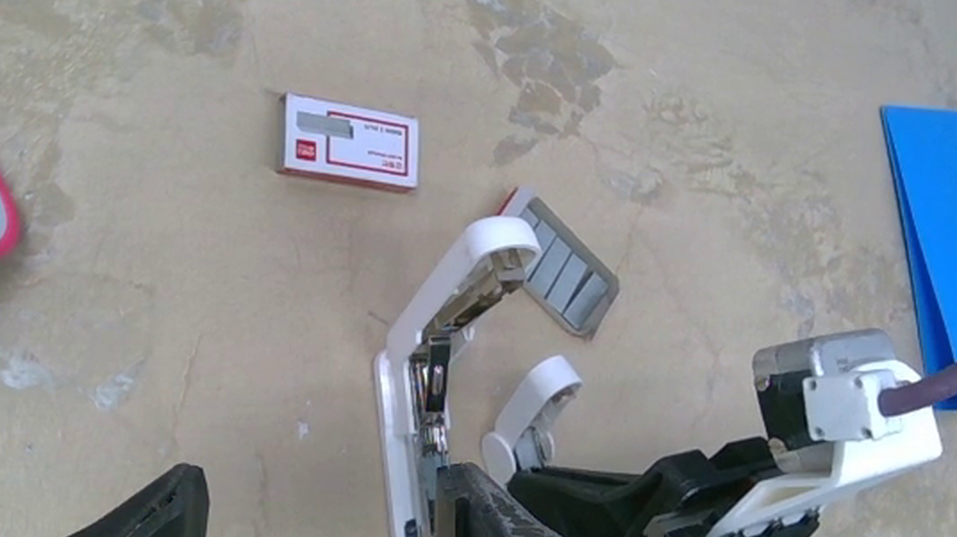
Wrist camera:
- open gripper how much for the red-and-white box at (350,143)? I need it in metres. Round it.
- About 0.04 m, judging by the image.
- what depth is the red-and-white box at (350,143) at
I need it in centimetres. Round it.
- 37 cm.
